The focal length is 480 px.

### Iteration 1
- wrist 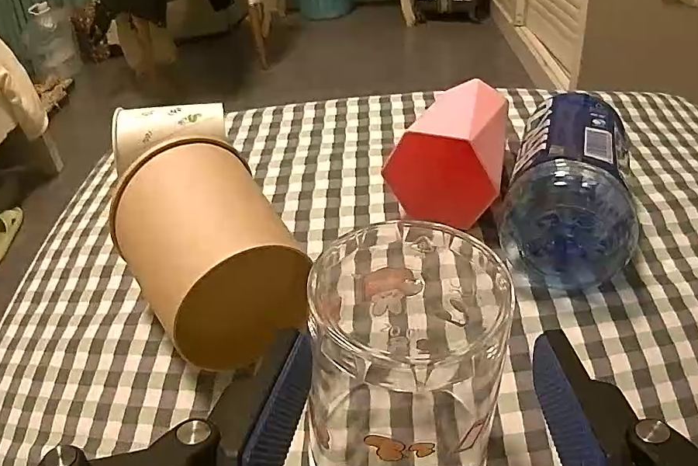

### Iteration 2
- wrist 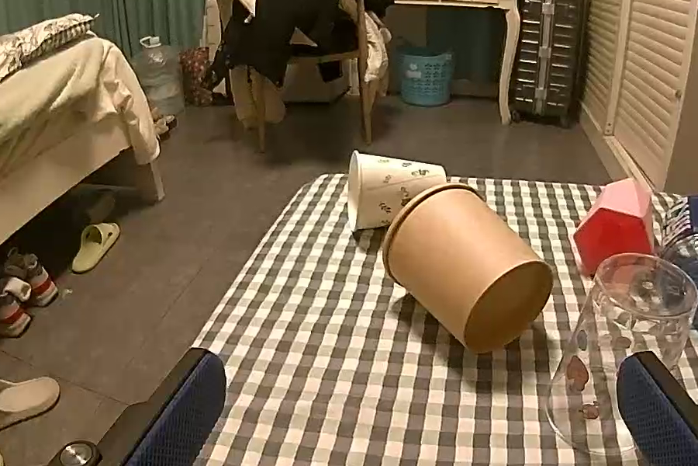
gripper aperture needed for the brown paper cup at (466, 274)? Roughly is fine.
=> 0.07 m
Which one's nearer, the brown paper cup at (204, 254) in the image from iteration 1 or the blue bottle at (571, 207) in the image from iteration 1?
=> the brown paper cup
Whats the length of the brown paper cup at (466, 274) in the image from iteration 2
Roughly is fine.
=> 0.12 m
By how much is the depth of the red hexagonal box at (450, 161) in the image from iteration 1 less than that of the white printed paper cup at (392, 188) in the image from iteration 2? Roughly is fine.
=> 0.15 m
